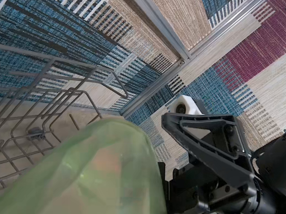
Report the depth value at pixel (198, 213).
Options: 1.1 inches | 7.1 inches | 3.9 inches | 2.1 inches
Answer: 7.1 inches
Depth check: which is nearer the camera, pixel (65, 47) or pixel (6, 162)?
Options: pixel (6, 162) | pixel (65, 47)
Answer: pixel (6, 162)
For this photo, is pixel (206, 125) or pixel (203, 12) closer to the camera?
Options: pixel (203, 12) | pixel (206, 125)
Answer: pixel (206, 125)
